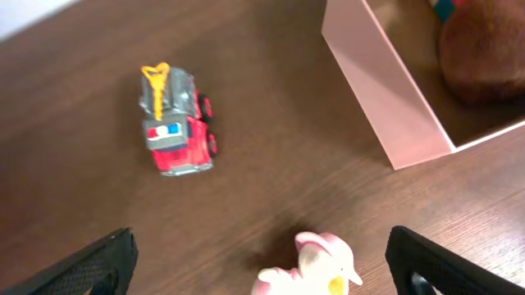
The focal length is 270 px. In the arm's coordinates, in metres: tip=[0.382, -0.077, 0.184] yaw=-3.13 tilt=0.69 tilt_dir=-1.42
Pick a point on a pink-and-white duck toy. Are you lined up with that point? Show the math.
Pink-and-white duck toy: at (325, 271)
Where the gripper would land if lowered straight down: (281, 220)
Offset right in the picture ≈ 0.040 m
Offset up in the picture ≈ -0.039 m
Picture right, in the arm's axes = (cos(yaw), sin(yaw)) = (cos(-3.13), sin(-3.13)) = (-1.000, -0.012)
Picture up, in the arm's axes = (-sin(yaw), cos(yaw)) = (0.012, -1.000)
Move = offset right · picture right + offset up · picture up = 0.040 · (-1.000, -0.012) + (-0.039) · (0.012, -1.000) = (-0.040, 0.039) m
Target = tip + move = (0.382, -0.077) + (-0.040, 0.039) = (0.342, -0.038) m
Length of the move = √((-0.040)² + 0.039²) = 0.056 m
Lined up (within 0.02 m)? 0.056 ≥ 0.02, so no
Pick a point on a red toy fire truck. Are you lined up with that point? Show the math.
Red toy fire truck: at (181, 142)
Where the gripper would land if lowered straight down: (281, 220)
Offset right in the picture ≈ -0.089 m
Offset up in the picture ≈ 0.071 m
Picture right, in the arm's axes = (cos(yaw), sin(yaw)) = (cos(-3.13), sin(-3.13)) = (-1.000, -0.012)
Picture up, in the arm's axes = (-sin(yaw), cos(yaw)) = (0.012, -1.000)
Move = offset right · picture right + offset up · picture up = -0.089 · (-1.000, -0.012) + 0.071 · (0.012, -1.000) = (0.090, -0.070) m
Target = tip + move = (0.382, -0.077) + (0.090, -0.070) = (0.472, -0.147) m
Length of the move = √(0.090² + (-0.070)²) = 0.114 m
Lined up (within 0.02 m)? 0.114 ≥ 0.02, so no
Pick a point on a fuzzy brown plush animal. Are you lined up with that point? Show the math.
Fuzzy brown plush animal: at (481, 40)
Where the gripper would land if lowered straight down: (281, 220)
Offset right in the picture ≈ 0.189 m
Offset up in the picture ≈ 0.168 m
Picture right, in the arm's axes = (cos(yaw), sin(yaw)) = (cos(-3.13), sin(-3.13)) = (-1.000, -0.012)
Picture up, in the arm's axes = (-sin(yaw), cos(yaw)) = (0.012, -1.000)
Move = offset right · picture right + offset up · picture up = 0.189 · (-1.000, -0.012) + 0.168 · (0.012, -1.000) = (-0.187, -0.170) m
Target = tip + move = (0.382, -0.077) + (-0.187, -0.170) = (0.195, -0.247) m
Length of the move = √((-0.187)² + (-0.170)²) = 0.253 m
Lined up (within 0.02 m)? 0.253 ≥ 0.02, so no
